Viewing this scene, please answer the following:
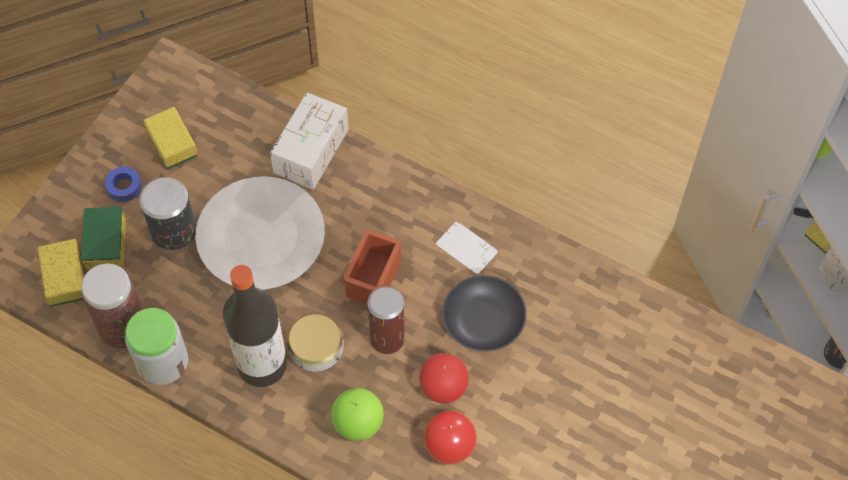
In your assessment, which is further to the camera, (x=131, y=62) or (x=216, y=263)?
(x=131, y=62)

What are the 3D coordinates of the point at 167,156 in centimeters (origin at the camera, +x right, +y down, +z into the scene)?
(-41.4, -13.5, 235.5)

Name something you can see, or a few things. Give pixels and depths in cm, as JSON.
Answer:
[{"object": "bin", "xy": [372, 265], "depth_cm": 229.9}, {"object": "can", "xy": [168, 213], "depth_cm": 222.0}]

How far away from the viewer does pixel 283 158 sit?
2.321 metres

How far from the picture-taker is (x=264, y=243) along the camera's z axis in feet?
7.599

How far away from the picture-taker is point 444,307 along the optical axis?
223.9 centimetres

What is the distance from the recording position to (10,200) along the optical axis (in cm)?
338.4

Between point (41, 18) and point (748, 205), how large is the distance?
149.3 centimetres

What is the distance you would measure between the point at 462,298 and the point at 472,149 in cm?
123.0

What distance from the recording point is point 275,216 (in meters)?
2.339

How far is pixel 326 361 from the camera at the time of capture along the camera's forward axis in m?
2.191

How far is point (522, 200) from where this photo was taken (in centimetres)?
339.0

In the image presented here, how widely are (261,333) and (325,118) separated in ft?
1.497

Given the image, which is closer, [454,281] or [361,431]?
[361,431]

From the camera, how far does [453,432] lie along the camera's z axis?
6.877 feet

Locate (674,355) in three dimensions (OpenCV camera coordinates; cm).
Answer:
(38.3, 17.7, 223.2)

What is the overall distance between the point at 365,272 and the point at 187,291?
0.280 m

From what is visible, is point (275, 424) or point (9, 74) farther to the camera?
point (9, 74)
